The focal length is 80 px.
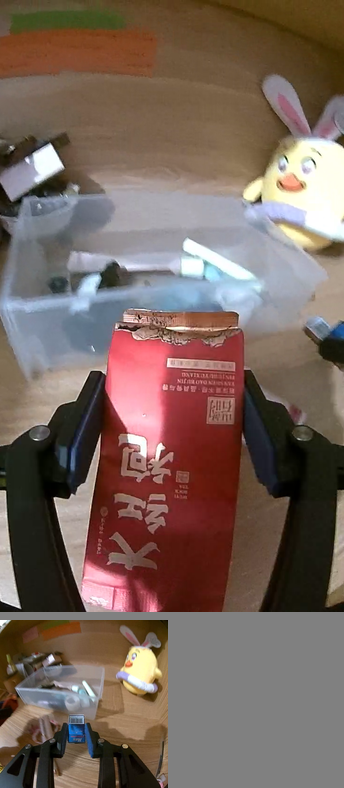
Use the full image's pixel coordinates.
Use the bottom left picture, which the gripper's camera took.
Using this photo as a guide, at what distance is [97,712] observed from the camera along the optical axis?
20.7 centimetres

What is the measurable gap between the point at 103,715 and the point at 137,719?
0.331ft

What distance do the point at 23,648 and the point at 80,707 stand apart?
1.846ft

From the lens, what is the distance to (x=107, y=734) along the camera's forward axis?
6.36 inches

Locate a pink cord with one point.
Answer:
[54, 722]

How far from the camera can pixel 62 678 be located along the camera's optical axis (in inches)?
12.23

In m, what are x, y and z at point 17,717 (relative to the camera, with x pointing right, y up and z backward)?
(-0.224, -0.044, -0.197)

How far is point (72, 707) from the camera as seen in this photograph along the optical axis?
0.176 meters

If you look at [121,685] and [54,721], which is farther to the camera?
[121,685]

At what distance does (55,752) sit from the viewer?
6.3cm

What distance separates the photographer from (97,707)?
156mm

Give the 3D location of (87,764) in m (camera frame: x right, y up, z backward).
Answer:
(0.009, -0.111, -0.117)

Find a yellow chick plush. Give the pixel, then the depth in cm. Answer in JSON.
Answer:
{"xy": [140, 671], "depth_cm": 17.6}

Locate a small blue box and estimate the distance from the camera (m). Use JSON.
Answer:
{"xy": [76, 730], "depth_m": 0.120}

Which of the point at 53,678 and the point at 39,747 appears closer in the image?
the point at 39,747

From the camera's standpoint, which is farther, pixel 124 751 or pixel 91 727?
pixel 91 727

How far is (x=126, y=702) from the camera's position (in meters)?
0.229

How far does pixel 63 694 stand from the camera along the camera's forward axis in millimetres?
152

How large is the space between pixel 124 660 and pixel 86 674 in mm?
205

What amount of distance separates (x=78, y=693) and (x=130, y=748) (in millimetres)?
214

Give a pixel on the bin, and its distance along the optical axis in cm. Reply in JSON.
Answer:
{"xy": [97, 684], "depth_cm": 28.9}
